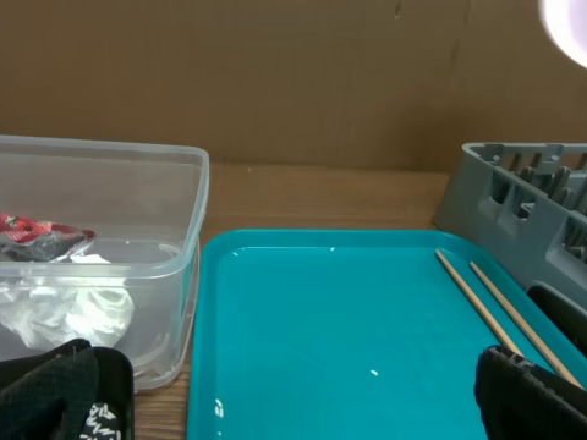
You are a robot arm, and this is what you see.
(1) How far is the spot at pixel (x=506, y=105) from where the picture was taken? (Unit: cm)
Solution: about 61.0 centimeters
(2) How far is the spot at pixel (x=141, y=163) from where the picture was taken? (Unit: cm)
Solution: about 35.5 centimeters
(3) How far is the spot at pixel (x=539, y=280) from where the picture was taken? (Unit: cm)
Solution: about 37.3 centimeters
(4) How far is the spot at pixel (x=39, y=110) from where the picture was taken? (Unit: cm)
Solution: about 55.0 centimeters
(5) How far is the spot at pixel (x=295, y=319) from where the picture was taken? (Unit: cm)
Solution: about 33.3 centimeters
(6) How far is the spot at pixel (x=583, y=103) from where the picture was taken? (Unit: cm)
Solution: about 62.2 centimeters
